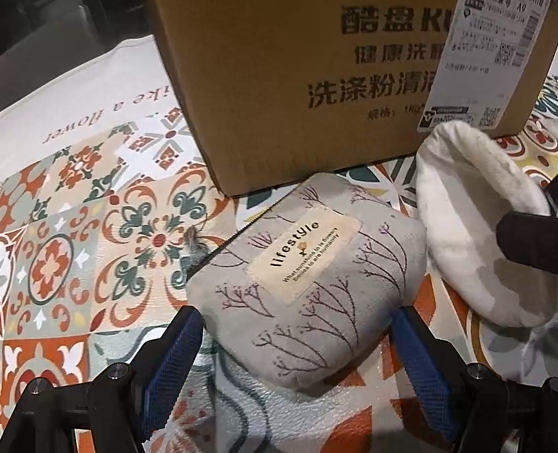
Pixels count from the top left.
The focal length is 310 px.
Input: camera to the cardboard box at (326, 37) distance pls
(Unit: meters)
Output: 0.102 m.
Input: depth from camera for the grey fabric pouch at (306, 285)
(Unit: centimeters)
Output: 11.5 cm.
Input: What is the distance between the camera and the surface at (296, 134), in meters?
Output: 0.141 m.
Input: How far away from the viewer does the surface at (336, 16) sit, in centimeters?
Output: 9.5 cm.
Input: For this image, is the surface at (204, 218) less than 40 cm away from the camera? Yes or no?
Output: Yes.
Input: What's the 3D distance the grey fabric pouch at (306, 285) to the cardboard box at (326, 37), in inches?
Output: 3.8 in.
